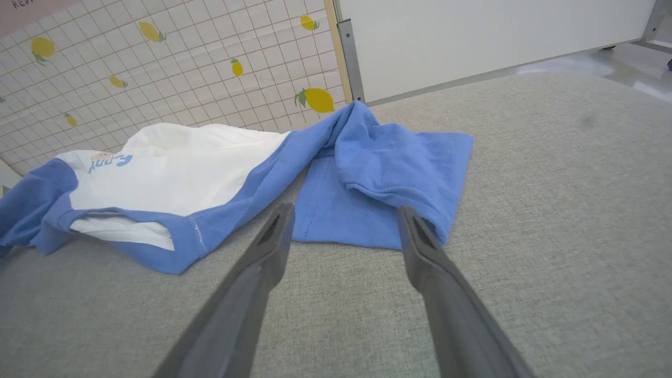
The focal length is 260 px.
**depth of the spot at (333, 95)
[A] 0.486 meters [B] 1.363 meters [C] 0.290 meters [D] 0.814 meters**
[D] 0.814 meters

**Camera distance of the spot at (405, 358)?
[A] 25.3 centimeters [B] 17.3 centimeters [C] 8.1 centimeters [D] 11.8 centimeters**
[D] 11.8 centimeters

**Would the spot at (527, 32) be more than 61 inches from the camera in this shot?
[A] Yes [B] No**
[B] No

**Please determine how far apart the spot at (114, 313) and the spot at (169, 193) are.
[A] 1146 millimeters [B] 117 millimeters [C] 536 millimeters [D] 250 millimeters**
[B] 117 millimeters

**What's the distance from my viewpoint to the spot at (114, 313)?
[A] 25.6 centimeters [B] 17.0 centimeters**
[B] 17.0 centimeters

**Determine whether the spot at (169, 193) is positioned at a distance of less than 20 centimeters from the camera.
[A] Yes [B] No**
[B] No

